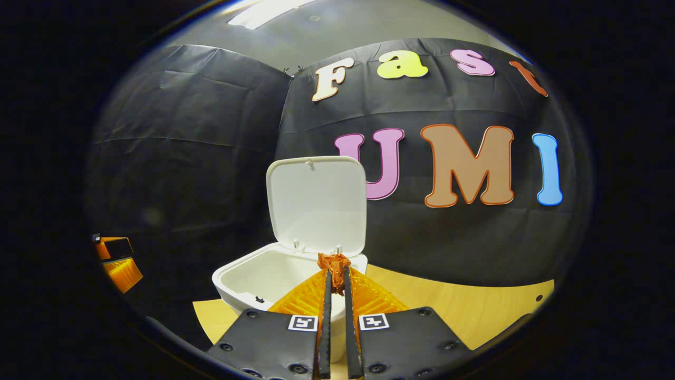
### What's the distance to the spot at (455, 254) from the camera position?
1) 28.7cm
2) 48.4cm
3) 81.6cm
2

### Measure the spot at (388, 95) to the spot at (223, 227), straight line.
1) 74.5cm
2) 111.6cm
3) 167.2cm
2

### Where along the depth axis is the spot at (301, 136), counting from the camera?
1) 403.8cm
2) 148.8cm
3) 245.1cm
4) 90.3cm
4

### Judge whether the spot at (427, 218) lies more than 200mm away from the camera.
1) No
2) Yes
2

